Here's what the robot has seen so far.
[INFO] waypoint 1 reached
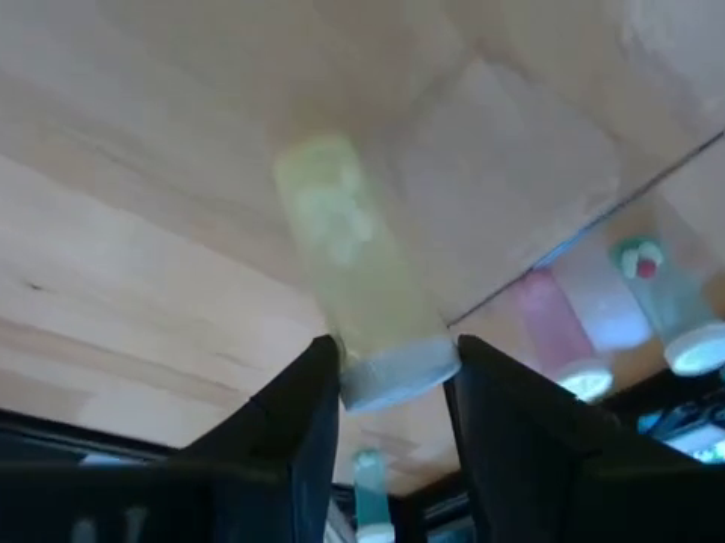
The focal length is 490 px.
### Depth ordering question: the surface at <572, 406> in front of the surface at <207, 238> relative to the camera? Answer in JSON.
{"value": true}

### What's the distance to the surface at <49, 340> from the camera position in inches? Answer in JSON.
{"value_in": 10.0}

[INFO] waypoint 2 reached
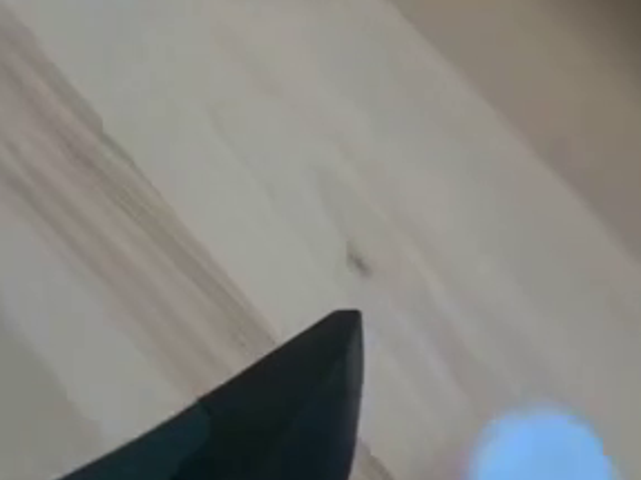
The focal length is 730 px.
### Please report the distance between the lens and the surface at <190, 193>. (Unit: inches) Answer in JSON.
{"value_in": 8.4}

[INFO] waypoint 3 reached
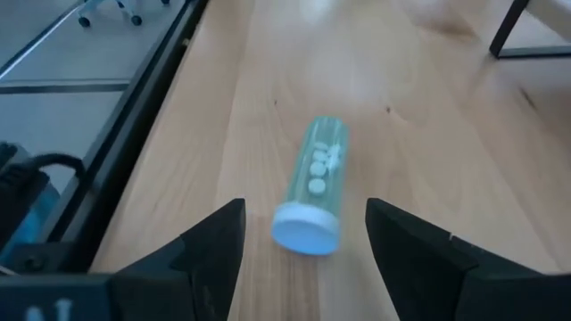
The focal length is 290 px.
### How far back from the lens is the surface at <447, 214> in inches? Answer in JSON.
{"value_in": 5.1}

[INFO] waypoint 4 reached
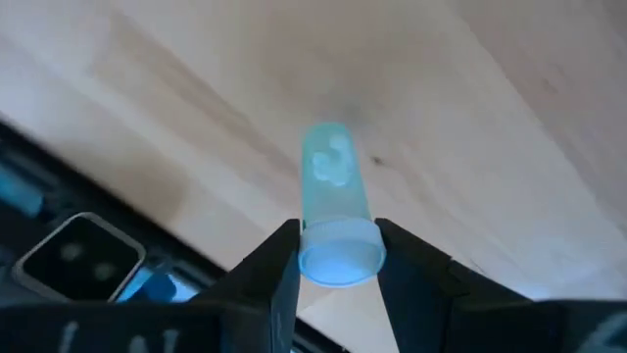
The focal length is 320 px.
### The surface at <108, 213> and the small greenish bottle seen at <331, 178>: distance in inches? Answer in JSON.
{"value_in": 5.8}

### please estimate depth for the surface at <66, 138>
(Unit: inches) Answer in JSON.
{"value_in": 6.7}

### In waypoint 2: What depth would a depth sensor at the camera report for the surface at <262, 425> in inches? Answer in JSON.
{"value_in": 2.8}

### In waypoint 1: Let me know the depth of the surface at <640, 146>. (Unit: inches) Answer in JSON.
{"value_in": 5.7}

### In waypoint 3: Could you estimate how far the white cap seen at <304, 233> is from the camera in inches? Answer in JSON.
{"value_in": 4.4}

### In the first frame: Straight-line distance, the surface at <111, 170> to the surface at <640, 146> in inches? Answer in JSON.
{"value_in": 7.1}

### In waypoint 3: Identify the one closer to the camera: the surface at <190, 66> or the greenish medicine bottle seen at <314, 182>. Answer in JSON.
{"value": "greenish medicine bottle seen at <314, 182>"}

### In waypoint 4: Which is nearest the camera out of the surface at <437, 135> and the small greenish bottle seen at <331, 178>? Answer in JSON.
{"value": "small greenish bottle seen at <331, 178>"}

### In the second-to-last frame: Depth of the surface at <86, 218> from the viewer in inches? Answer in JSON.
{"value_in": 5.4}

